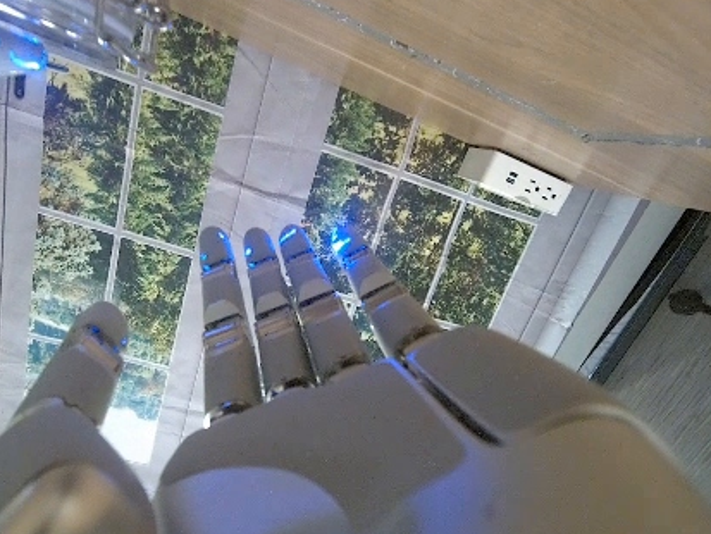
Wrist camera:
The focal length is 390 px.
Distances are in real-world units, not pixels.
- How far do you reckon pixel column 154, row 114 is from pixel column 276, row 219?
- 0.215 m
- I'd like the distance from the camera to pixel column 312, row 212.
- 0.593 m
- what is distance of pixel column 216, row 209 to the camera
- 0.550 m
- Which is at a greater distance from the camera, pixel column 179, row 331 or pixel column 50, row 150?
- Pixel column 179, row 331
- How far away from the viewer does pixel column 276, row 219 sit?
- 0.579 m
